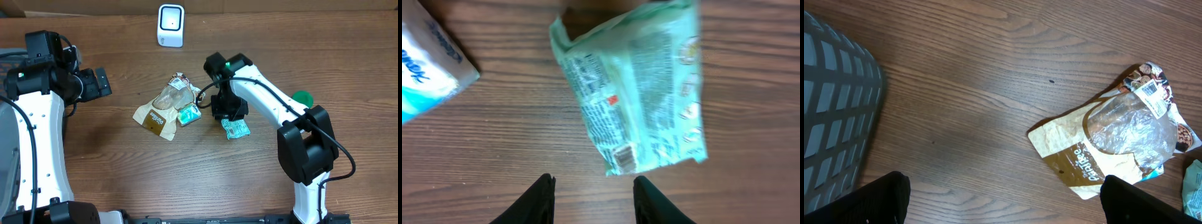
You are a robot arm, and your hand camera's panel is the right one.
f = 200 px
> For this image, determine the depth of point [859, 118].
I'd say 23.5 cm.
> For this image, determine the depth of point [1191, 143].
I'd say 29.4 cm.
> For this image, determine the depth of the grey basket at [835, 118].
I'd say 18.7 cm.
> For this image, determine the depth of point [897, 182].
I'd say 8.9 cm.
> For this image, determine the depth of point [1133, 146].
I'd say 28.2 cm.
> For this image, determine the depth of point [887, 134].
I'd say 30.1 cm.
